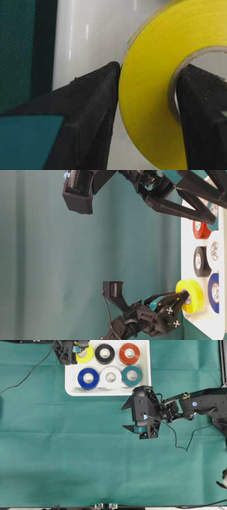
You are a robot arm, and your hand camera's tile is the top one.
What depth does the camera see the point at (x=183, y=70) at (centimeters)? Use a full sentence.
The estimated depth of the point at (x=183, y=70) from the camera is 13.3 centimeters.
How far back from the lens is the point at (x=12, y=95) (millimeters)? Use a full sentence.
From the lens, the point at (x=12, y=95) is about 234 millimeters away.
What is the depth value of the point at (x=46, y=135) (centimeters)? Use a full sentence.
The camera is separated from the point at (x=46, y=135) by 8.1 centimeters.
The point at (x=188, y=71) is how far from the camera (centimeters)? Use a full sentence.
In this image, the depth of the point at (x=188, y=71) is roughly 13.0 centimeters.
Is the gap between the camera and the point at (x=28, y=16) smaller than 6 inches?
No
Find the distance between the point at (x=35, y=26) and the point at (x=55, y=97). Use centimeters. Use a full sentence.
The Euclidean distance from the point at (x=35, y=26) to the point at (x=55, y=97) measures 12.0 centimeters.
